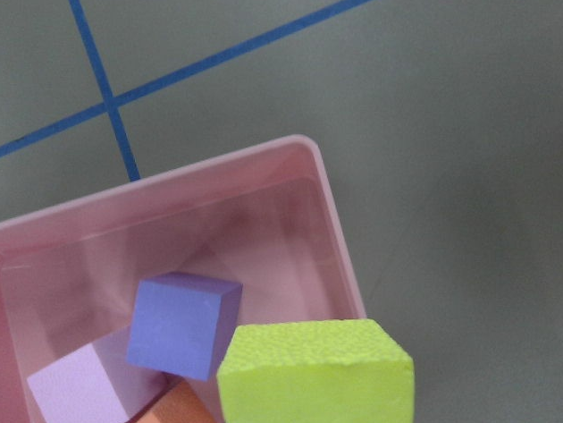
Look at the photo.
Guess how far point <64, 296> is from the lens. Along the camera's viewing axis, point <64, 296> is 0.368 metres out.
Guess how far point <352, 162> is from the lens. Along the camera's viewing axis, point <352, 162> is 0.336 metres out.
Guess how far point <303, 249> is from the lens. Along the camera's viewing axis, point <303, 249> is 0.337 metres out.
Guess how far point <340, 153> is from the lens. Along the camera's viewing axis, point <340, 153> is 0.338 metres out.
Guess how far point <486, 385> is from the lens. Along the camera's viewing axis, point <486, 385> is 0.317 metres out.
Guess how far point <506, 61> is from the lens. Along the camera's viewing axis, point <506, 61> is 0.321 metres out.
